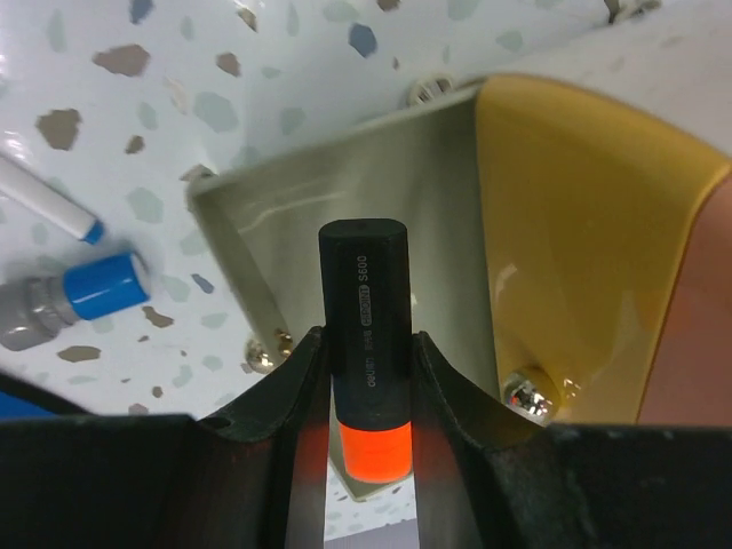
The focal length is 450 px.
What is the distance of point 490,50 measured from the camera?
23.5cm

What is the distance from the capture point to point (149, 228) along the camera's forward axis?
0.23m

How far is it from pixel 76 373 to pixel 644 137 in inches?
11.68

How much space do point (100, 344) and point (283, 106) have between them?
0.557 ft

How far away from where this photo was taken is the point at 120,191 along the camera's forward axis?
0.21 meters

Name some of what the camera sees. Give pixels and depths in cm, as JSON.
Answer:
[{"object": "orange-black highlighter", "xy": [364, 280], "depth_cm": 12.5}, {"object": "yellow drawer", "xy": [572, 240], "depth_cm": 12.6}]

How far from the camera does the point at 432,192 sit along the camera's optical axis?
256 millimetres

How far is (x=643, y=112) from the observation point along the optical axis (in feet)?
0.31

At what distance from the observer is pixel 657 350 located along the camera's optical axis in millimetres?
111

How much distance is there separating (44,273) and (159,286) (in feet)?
0.17

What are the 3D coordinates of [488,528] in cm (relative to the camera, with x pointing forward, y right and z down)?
(5.4, 1.4, 3.0)

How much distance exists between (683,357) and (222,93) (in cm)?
20.2

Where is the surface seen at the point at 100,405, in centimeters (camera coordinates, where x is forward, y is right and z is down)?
(27.9, -17.2, 7.8)

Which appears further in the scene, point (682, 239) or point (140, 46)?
point (140, 46)

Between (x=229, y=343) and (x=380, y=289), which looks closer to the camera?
(x=380, y=289)

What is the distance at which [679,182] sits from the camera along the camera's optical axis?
86 mm

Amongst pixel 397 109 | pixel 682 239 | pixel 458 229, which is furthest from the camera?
pixel 458 229

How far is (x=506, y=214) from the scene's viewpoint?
15.5cm
